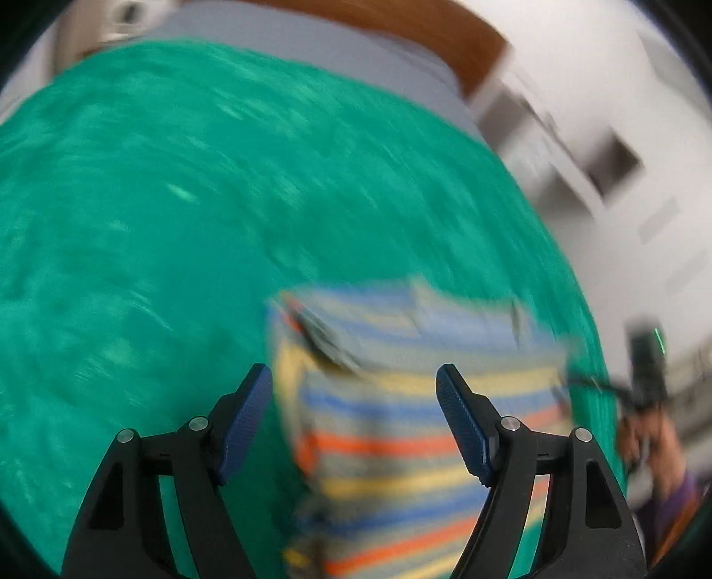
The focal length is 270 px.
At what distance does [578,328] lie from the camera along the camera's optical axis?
38.8 cm

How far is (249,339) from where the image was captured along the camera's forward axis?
6.36 inches

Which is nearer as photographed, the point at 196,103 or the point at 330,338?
the point at 330,338

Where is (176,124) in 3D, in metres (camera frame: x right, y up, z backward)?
(-0.209, 0.203, -0.229)

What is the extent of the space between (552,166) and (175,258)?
1.923m

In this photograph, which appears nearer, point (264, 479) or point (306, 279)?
point (264, 479)

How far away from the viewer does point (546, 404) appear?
241 millimetres

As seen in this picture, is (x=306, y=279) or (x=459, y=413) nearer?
(x=459, y=413)

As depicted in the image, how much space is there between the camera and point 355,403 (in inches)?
6.50

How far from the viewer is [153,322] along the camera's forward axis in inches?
5.39

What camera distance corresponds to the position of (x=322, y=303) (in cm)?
19.5

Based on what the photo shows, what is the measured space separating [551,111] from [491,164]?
5.397ft

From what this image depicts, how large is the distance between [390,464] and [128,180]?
12.21 inches

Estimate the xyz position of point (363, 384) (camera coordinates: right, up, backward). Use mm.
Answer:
(7, -58, -175)

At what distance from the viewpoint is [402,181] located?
0.345 metres

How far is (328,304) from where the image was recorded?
197mm

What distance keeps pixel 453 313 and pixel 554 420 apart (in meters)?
0.192

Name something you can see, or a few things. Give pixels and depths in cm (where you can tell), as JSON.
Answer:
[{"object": "small striped knit garment", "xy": [400, 401], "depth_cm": 18.1}, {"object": "grey sheet", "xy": [311, 40]}, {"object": "green bedspread", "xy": [155, 222], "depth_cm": 16.7}]
